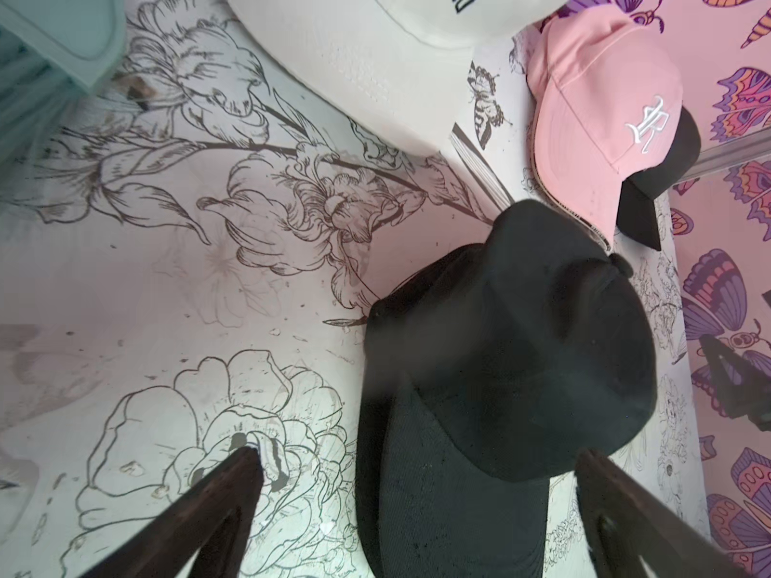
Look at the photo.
Operator: fingertips—the small teal brush @ (49, 45) distance?
Robot: approximately 19.2 cm
Operator: fingertips—the pink embroidered fabric cap @ (599, 99) distance?
Robot: approximately 36.1 cm
